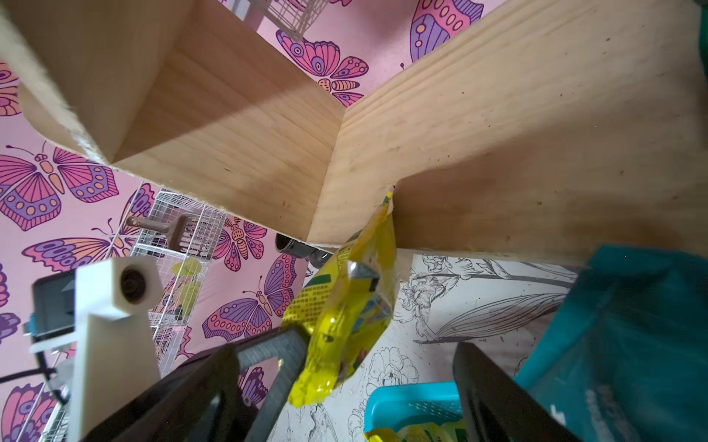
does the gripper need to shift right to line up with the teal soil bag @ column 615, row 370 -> Yes.
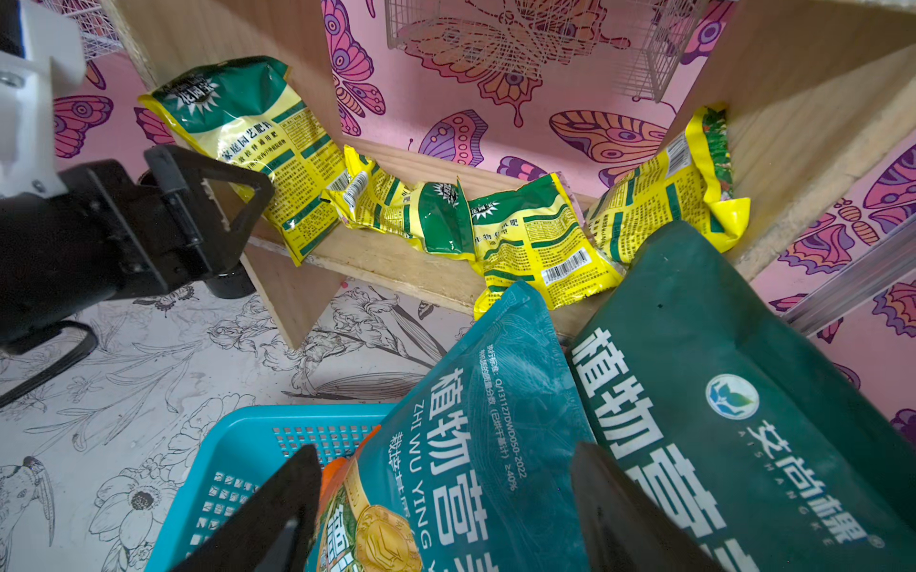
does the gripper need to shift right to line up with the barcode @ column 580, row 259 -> Yes.
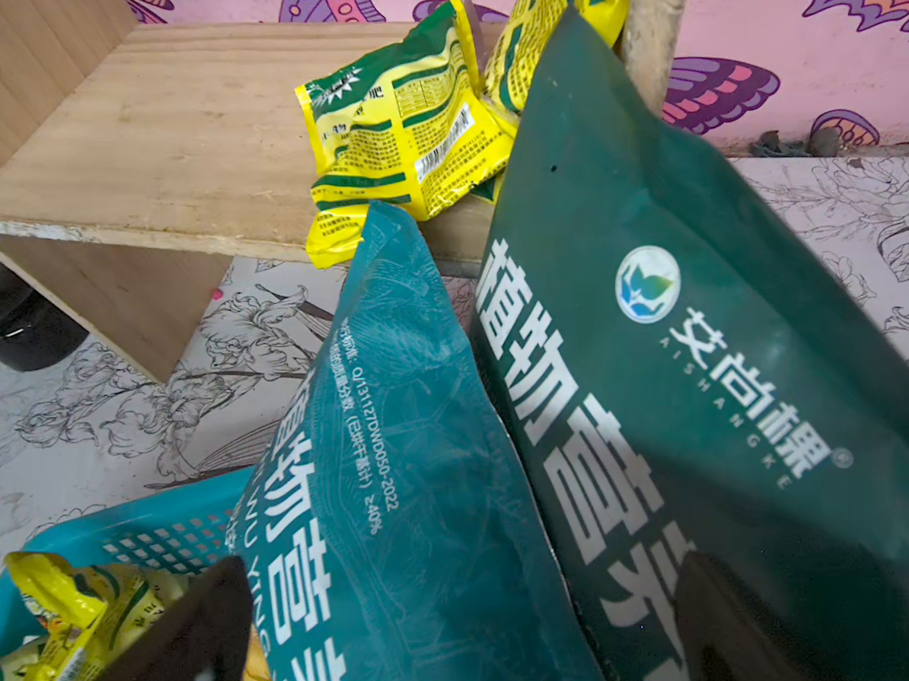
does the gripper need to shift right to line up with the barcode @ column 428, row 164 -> No.
